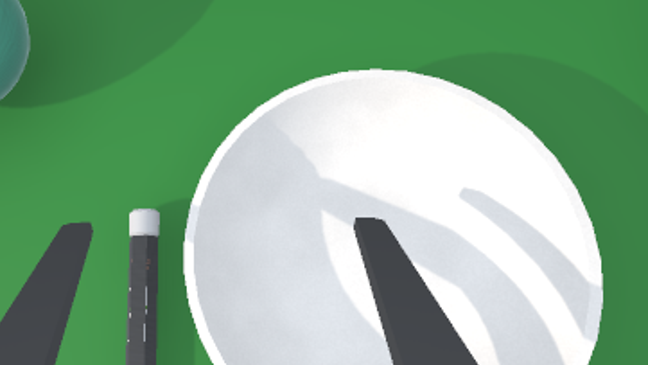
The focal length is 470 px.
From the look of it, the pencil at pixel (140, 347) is 15.1 cm from the camera.
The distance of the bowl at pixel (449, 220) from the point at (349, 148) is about 4.1 cm.
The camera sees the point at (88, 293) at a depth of 16.4 cm.
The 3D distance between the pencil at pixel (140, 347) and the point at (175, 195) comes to 5.6 cm.
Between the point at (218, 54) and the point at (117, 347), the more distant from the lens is the point at (218, 54).
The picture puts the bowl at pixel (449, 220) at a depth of 17.2 cm.
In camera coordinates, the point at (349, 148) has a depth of 17.3 cm.
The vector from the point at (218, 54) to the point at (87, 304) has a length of 11.1 cm.
